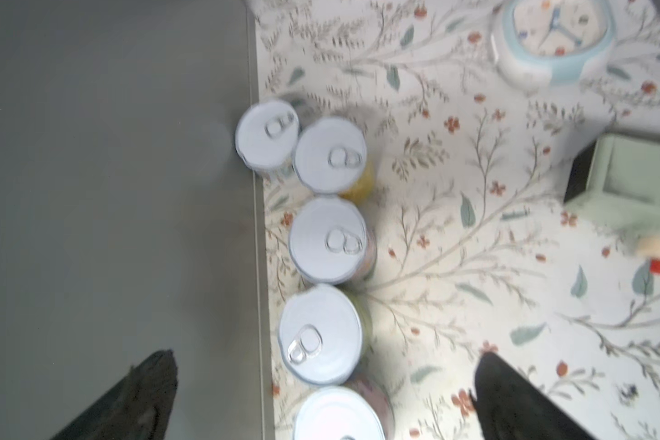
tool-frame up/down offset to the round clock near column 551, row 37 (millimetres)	up: 82
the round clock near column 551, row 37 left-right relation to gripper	right
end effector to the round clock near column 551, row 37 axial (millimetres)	269
